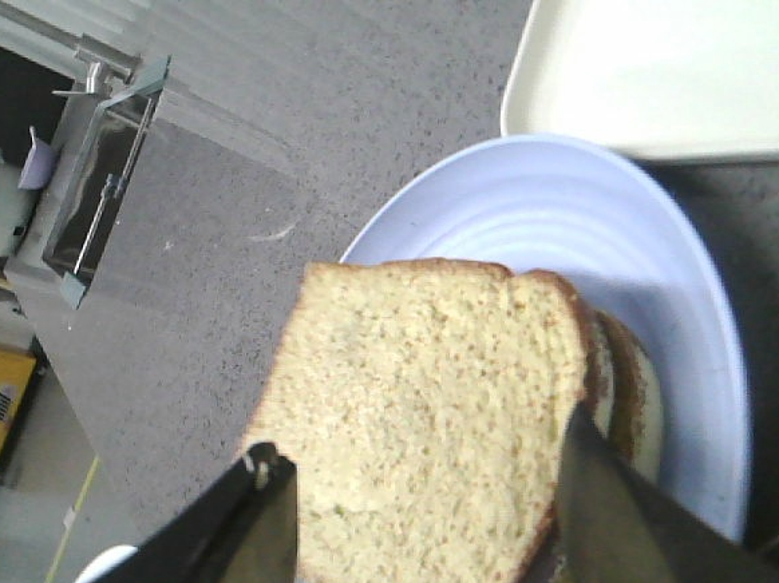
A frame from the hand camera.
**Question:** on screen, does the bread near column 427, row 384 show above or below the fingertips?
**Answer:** Above

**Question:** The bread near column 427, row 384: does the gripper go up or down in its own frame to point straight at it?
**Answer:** Down

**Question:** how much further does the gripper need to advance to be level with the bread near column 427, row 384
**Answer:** 79 millimeters

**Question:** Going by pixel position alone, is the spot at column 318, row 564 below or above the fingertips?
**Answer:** Below

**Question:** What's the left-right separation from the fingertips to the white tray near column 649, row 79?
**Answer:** Right by 80 millimeters

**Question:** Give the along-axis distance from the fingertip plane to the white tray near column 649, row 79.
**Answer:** 149 millimeters

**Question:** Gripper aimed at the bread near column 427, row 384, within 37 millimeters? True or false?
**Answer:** True

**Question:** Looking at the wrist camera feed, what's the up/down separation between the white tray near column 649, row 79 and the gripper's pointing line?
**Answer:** Up by 63 millimeters

